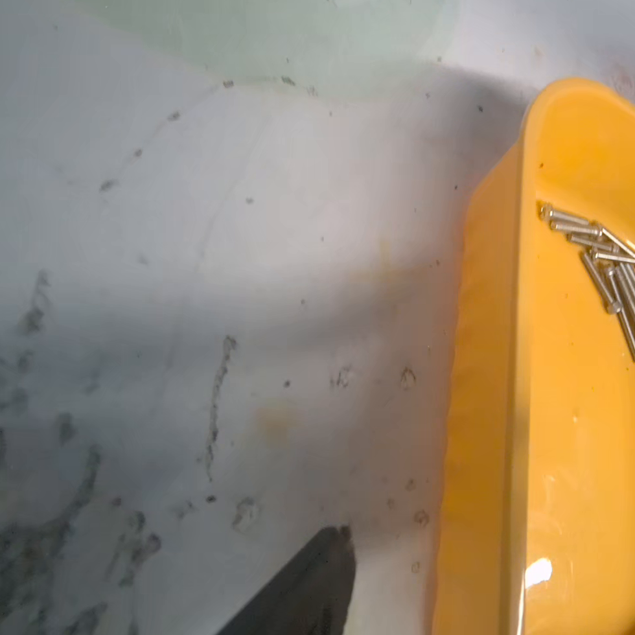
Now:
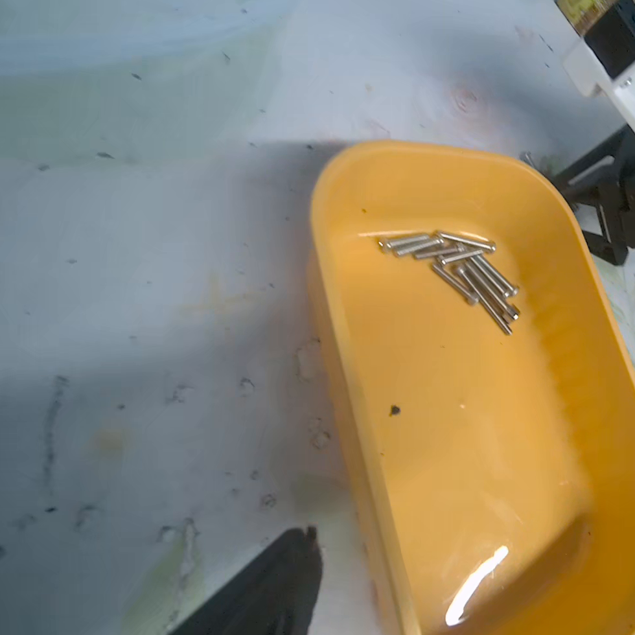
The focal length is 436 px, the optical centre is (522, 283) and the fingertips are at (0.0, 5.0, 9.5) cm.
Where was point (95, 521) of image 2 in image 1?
[254, 518]
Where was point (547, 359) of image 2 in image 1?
out of view
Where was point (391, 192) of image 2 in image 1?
[570, 151]
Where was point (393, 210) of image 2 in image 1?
[562, 178]
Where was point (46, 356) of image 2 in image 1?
[217, 310]
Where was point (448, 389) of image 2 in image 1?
[567, 393]
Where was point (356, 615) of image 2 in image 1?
out of view
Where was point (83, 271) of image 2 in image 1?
[259, 215]
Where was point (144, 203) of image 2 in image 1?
[322, 144]
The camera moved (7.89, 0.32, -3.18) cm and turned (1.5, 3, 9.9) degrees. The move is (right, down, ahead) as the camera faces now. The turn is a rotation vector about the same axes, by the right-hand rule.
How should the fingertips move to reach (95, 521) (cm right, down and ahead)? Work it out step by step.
In image 1: (254, 518)
Lens distortion: small
Corrected for the turn = (254, 518) rotated by (-1.5, -3, -9.9) degrees = (265, 588)
Parallax in x = 265 − 95 = 170 px
Pixels from centre = 265 − 522 = -257 px
Depth = (focal length × move right − pixels from centre × move ahead) ÷ parallax = (436 × 7.89 − (-257) × (-3.18)) ÷ 170 = (3440.04 − 817.26) ÷ 170 = 2622.78 ÷ 170 = 15.4 cm
Right of the camera ≈ -15.1 cm
Down from the camera ≈ 7.8 cm
From the fingertips = (right, down, depth) − fingertips = (-15.1, 7.8, 15.4) − (0.0, 5.0, 9.5) = (-15.1, 2.8, 5.9) cm
Is that point where the fingertips would close? no
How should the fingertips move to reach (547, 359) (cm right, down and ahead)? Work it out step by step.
In image 1: out of view, so can't triangulate
Depth ≈ 29.7 cm
Right of the camera ≈ 1.8 cm
Down from the camera ≈ 4.8 cm
From the fingertips = (right, down, depth) − fingertips = (1.8, 4.8, 29.7) − (0.0, 5.0, 9.5) = (1.8, -0.2, 20.2) cm
Is that point where the fingertips would close? no
